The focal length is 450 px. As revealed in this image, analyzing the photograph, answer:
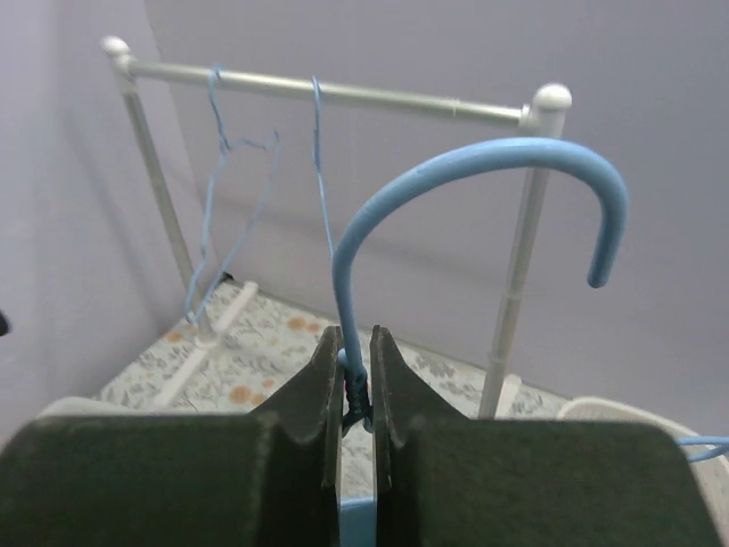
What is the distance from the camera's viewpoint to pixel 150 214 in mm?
885

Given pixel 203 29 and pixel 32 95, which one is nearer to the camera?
pixel 32 95

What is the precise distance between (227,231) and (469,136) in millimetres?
593

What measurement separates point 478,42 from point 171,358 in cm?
78.3

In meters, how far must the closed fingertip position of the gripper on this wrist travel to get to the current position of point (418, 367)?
0.75

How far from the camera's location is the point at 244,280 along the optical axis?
42.43 inches

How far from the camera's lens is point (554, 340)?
2.553 feet

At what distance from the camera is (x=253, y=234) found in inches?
38.02

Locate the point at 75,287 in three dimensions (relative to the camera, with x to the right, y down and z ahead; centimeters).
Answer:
(-51.1, 1.6, 78.3)

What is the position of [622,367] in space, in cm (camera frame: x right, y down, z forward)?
(43.4, 15.0, 74.8)

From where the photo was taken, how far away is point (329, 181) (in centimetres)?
79.6

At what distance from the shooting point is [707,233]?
1.871ft

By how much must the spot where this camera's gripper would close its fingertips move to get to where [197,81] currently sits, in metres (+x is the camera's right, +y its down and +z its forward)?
(-0.194, -0.249, 0.369)

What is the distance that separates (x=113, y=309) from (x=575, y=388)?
89.1 centimetres

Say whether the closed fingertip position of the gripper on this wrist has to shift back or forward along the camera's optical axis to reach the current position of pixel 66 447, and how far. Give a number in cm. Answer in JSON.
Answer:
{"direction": "back", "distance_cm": 11.7}

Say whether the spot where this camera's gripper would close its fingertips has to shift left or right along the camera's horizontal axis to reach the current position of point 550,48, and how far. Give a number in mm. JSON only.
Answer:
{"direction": "right", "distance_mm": 223}

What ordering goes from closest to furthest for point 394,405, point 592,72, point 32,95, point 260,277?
1. point 394,405
2. point 592,72
3. point 32,95
4. point 260,277

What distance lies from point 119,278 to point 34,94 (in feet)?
1.13

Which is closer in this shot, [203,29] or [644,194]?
[644,194]

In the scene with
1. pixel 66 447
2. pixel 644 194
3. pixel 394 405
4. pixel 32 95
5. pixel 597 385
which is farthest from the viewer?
pixel 597 385

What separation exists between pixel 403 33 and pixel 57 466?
0.66m

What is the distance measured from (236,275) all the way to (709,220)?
91.2cm

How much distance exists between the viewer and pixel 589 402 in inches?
27.77

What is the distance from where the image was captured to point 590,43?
0.51 m

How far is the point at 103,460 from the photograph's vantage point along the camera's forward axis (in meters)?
0.03

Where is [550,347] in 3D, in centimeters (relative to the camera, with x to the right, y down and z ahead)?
(33.0, 12.2, 79.2)

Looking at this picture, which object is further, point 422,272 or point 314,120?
point 422,272
